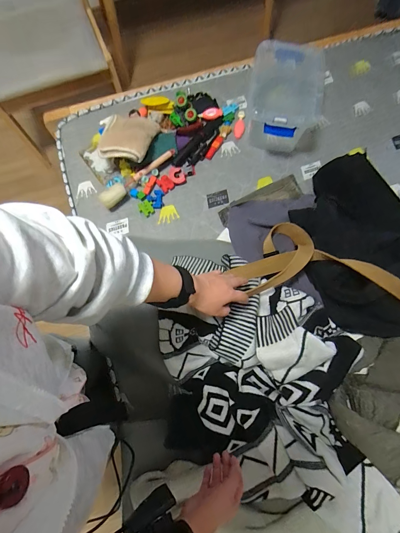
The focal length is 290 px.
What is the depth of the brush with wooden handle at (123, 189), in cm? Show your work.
Opposite edges: (104, 206), (173, 149)
Actual span: about 27.2 cm
Apparent span = sqrt((173 - 104)^2 + (206 - 149)^2) = 89 px
Depth = focal length * actual span / apparent span = 290 * 27.2 / 89 = 88.6 cm
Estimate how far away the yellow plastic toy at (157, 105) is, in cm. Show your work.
Opposite edges: (141, 99), (174, 107)
Actual span: about 11.1 cm
Apparent span = sqrt((174 - 141)^2 + (107 - 99)^2) = 34 px
Depth = focal length * actual span / apparent span = 290 * 11.1 / 34 = 94.7 cm
